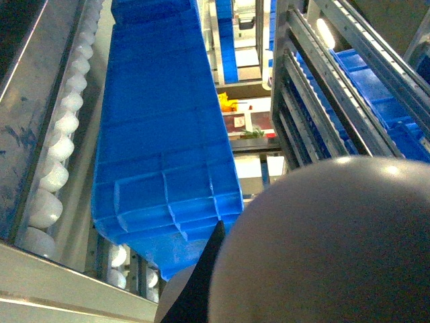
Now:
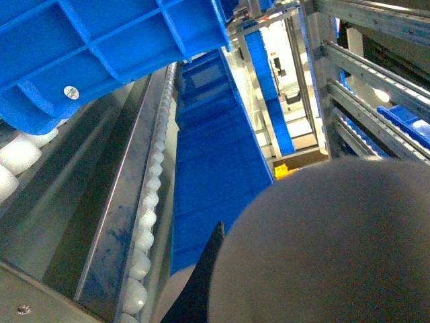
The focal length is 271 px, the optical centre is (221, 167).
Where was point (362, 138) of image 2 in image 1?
[307, 78]
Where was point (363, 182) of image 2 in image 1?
on the gripper
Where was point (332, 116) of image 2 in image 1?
[285, 48]
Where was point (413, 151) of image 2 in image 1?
[350, 97]
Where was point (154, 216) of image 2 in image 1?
[75, 121]
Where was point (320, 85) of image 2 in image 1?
[280, 11]
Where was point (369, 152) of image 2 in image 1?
[310, 93]
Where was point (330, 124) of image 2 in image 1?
[281, 56]
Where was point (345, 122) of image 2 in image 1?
[295, 57]
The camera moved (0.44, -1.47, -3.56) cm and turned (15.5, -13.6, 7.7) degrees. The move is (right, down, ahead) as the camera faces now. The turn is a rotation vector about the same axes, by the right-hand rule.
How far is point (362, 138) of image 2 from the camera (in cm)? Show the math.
In image 1: (307, 78)
Lens distortion: small
Corrected for the turn = (307, 78) rotated by (-15.5, 13.6, -7.7) degrees = (369, 134)
Shift in x = 369 − 362 = 7 px, too small to triangulate
Estimated depth ≈ 106.6 cm
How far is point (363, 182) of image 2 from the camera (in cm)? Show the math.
In image 1: it moves with the camera, so can't triangulate
Estimated depth ≈ 6.5 cm
